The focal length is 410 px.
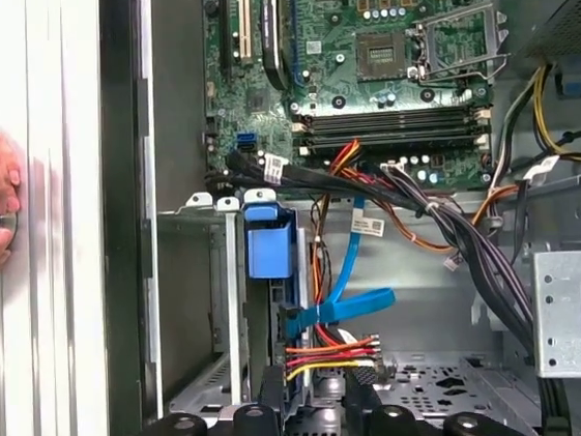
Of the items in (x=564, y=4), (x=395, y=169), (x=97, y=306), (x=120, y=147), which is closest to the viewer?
(x=120, y=147)

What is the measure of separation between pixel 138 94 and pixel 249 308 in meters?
0.130

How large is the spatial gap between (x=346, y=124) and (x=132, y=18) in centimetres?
18.7

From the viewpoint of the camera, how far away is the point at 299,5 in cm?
37.0

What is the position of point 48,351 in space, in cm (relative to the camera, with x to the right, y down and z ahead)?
(-24.5, 13.5, 40.8)

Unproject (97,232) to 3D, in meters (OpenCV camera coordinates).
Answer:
(-0.191, 0.014, 0.405)

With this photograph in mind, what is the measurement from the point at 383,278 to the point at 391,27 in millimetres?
218

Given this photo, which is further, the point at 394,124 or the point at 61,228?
the point at 61,228

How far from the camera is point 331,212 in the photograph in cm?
37.2

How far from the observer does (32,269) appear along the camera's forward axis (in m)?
0.414

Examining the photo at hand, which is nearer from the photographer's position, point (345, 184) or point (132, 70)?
point (132, 70)

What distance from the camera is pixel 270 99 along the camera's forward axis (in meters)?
0.368

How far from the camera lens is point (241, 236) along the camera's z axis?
229 mm

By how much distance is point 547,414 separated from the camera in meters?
0.211

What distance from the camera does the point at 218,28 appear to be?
1.237 feet

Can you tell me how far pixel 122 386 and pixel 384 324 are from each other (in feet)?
0.752

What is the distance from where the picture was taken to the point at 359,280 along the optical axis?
367 millimetres

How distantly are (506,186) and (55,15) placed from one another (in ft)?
1.511

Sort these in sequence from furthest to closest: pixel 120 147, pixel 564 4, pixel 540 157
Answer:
pixel 540 157, pixel 564 4, pixel 120 147

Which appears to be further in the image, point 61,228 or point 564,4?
point 61,228

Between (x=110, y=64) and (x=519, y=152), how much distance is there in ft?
1.035

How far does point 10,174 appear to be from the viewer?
0.407m

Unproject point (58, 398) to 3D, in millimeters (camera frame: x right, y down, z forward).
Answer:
(-233, 181, 404)
